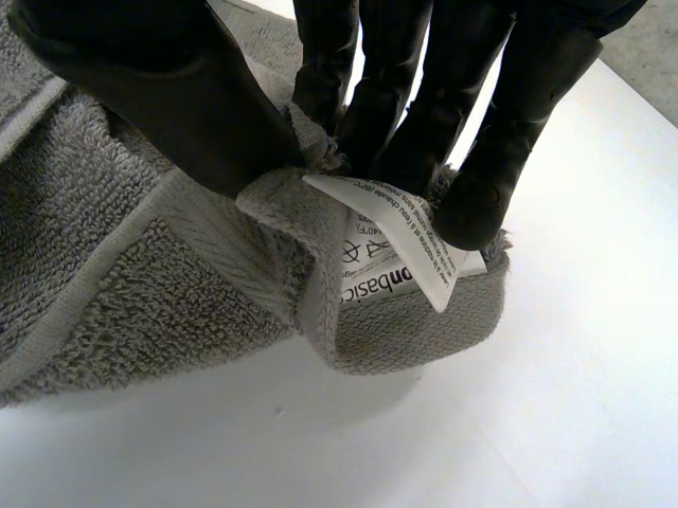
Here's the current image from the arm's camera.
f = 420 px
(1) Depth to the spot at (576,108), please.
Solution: About 408 mm from the camera.
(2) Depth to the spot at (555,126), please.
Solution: About 363 mm from the camera.
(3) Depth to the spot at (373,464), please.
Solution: About 152 mm from the camera.
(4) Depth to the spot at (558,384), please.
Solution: About 207 mm from the camera.
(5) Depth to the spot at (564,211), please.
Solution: About 294 mm from the camera.
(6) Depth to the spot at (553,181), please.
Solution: About 310 mm from the camera.
